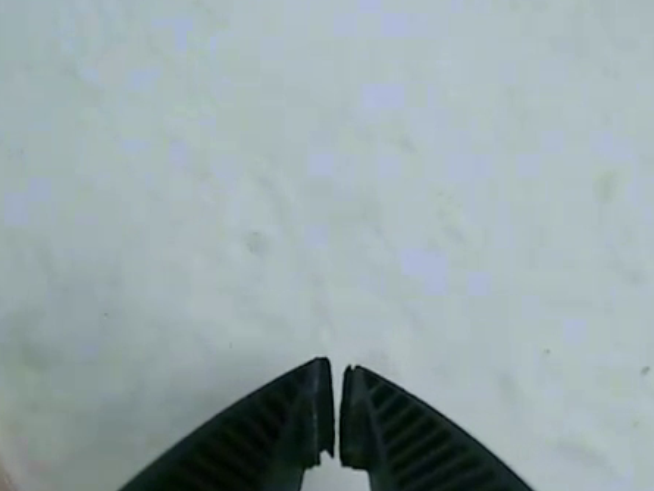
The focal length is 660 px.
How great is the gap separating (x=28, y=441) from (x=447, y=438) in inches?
5.24

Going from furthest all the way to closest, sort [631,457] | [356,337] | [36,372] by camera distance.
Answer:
[36,372]
[356,337]
[631,457]

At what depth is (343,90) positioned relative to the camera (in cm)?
17.9

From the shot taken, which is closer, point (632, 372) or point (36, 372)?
point (632, 372)

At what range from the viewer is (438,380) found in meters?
0.16

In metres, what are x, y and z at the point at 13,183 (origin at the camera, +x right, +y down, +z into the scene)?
(-0.091, -0.018, 0.201)

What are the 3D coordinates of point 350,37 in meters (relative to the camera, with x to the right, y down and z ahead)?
(0.006, -0.056, 0.181)

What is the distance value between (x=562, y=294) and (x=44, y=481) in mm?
145

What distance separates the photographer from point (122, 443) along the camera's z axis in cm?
17.9

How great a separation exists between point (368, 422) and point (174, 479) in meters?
0.03

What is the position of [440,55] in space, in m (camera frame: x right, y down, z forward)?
(0.030, -0.050, 0.174)

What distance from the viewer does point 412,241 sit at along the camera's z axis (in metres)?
0.17

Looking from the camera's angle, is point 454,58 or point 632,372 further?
point 454,58

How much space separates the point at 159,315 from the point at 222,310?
0.060 ft

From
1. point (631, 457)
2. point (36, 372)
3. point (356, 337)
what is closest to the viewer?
point (631, 457)

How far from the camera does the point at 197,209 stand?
185 mm

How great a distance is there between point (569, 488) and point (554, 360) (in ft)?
0.10

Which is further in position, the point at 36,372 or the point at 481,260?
the point at 36,372

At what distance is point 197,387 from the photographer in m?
0.18

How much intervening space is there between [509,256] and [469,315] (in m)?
0.02

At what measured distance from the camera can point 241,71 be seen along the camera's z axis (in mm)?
188

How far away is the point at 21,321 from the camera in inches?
7.61

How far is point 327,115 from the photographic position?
179 millimetres
